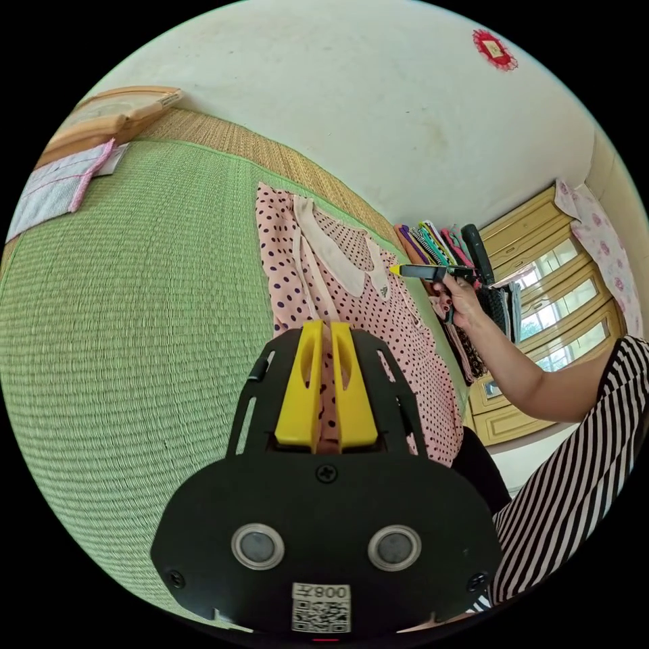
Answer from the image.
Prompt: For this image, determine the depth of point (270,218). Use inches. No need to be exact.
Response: About 10 inches.

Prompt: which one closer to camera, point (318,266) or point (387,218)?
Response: Point (318,266).

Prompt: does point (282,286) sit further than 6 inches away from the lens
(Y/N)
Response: Y.

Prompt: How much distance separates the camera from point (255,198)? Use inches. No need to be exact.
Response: About 11 inches.

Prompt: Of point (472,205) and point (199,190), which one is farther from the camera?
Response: Point (472,205).

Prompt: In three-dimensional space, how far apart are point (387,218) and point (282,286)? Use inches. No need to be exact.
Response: About 45 inches.

